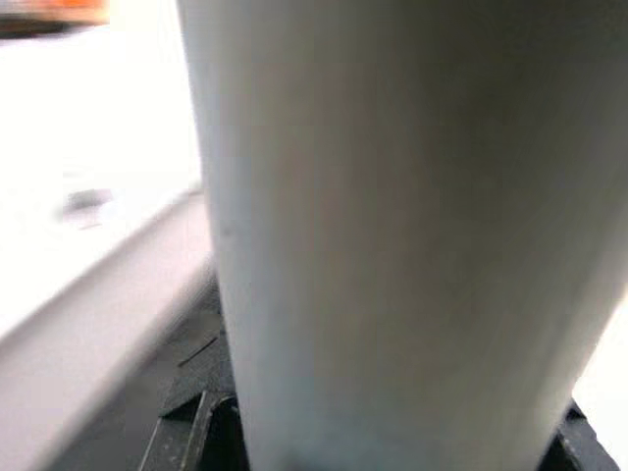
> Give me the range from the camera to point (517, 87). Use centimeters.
Approx. 3.4 cm
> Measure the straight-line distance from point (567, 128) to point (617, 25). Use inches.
Approx. 0.3 in
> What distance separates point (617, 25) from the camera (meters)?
Approx. 0.032 m
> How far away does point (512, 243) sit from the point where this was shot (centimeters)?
Approx. 3.9 cm
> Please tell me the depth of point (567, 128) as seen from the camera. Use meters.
Approx. 0.035 m
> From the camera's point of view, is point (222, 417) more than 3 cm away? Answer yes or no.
Yes
